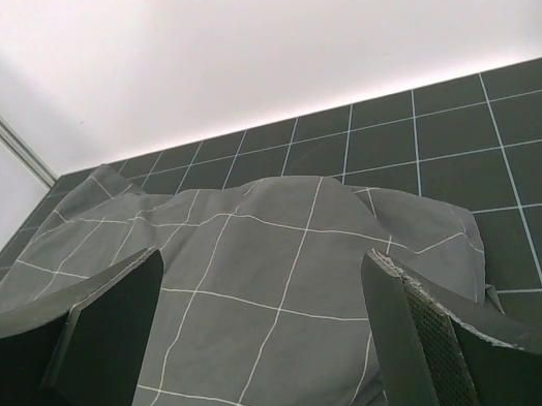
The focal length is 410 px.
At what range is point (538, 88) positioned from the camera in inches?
22.58

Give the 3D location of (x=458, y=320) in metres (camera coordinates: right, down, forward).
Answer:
(0.038, 0.024, 0.081)

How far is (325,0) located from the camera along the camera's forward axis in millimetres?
637

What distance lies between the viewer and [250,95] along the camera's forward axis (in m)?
0.78

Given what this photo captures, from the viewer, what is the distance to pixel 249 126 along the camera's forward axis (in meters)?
0.82

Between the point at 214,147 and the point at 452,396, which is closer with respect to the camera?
the point at 452,396

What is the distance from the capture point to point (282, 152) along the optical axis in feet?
2.32

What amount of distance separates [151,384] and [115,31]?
0.64 metres

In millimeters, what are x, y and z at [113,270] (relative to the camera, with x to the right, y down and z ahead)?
(-47, 20, 119)

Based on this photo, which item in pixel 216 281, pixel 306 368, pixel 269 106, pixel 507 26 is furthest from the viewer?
pixel 269 106

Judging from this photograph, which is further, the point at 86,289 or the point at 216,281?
the point at 216,281

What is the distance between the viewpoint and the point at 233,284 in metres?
0.39

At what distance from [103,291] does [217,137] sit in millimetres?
758

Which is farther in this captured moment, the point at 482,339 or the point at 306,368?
the point at 306,368

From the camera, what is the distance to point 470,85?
25.14 inches

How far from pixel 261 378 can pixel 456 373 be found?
0.27 meters

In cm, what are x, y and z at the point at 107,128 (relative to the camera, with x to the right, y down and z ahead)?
(-37.0, -16.8, 91.1)

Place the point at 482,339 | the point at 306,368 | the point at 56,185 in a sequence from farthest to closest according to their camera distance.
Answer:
the point at 56,185
the point at 306,368
the point at 482,339

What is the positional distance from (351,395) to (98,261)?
36.2 centimetres

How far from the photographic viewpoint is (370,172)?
0.58 m

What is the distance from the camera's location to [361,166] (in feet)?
1.97

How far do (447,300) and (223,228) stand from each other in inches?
14.19

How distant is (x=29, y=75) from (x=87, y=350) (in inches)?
36.84
